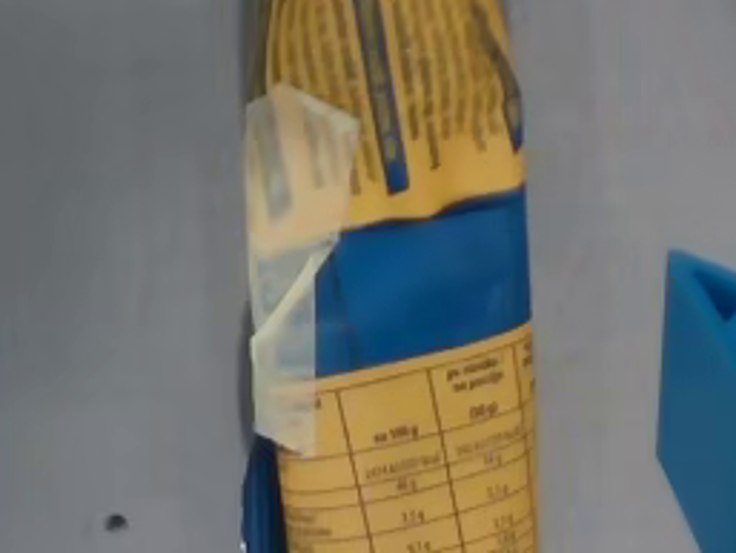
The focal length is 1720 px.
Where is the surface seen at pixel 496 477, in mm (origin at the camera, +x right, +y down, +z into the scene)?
(20, 31, 265)

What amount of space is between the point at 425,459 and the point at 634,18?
0.073 m

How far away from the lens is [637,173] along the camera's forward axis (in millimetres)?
269

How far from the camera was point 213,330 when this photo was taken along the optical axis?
0.278 meters

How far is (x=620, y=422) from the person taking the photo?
0.949 feet

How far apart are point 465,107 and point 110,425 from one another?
3.40 inches

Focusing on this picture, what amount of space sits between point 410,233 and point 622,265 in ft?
0.150

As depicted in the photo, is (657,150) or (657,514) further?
(657,514)

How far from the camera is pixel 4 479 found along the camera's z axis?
28.8 cm

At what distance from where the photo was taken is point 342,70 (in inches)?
8.97

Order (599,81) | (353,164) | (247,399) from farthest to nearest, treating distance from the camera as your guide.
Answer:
(247,399) > (599,81) > (353,164)

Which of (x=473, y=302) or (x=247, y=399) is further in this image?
(x=247, y=399)

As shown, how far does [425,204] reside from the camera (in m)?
0.247

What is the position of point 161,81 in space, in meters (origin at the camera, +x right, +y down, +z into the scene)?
(-0.031, -0.029, 0.259)

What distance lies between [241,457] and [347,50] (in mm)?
89

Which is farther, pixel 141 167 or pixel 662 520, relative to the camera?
pixel 662 520

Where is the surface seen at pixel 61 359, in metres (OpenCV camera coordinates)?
(-0.050, 0.013, 0.279)

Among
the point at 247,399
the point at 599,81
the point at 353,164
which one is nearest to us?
the point at 353,164

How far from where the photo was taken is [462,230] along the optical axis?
9.74 inches

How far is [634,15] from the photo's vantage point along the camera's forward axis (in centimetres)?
25.8

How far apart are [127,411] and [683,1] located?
0.110m

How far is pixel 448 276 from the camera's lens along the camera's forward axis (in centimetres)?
25.0

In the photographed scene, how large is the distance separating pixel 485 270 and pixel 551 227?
26 mm
